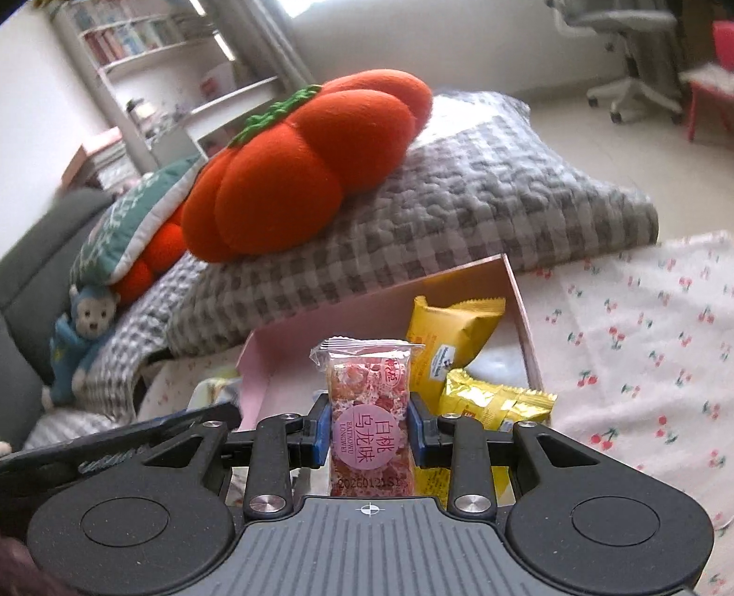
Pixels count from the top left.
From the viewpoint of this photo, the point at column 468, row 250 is 11.9 inches away.
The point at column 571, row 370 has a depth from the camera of 8.0 inches.
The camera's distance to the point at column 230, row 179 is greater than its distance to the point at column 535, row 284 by 2.3 inches.
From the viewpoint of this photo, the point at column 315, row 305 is 14.7 inches away.
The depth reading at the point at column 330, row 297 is 14.3 inches.
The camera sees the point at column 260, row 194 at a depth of 12.3 inches.
